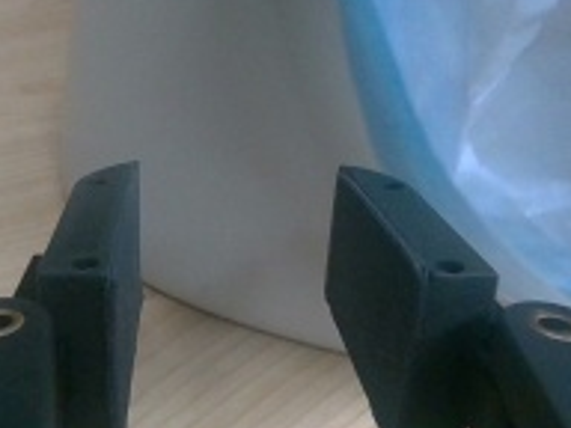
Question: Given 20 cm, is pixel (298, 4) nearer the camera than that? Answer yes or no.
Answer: Yes

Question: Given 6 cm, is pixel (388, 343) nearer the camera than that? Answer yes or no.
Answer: No

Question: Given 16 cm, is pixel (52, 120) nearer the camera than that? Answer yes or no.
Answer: No

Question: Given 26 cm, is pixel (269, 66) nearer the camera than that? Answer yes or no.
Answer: Yes

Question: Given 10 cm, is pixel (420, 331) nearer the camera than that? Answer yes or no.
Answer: Yes

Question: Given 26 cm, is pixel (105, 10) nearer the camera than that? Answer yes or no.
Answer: Yes

